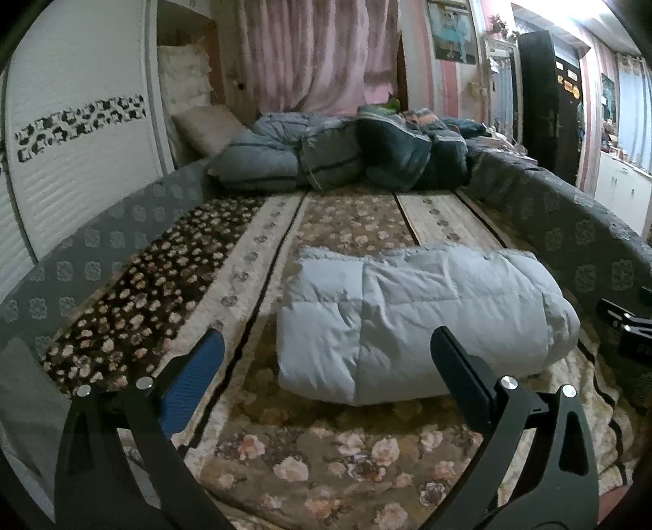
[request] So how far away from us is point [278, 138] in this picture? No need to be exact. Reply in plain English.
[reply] Looks like 128cm.
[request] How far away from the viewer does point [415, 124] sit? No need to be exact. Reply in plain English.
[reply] I'd say 135cm.
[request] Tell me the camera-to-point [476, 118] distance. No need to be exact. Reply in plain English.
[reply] Roughly 171cm from the viewpoint.
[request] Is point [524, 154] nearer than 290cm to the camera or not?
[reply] yes
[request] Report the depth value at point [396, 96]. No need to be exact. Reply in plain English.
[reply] Somewhere near 181cm.
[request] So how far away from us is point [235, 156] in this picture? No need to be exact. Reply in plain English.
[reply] 123cm.
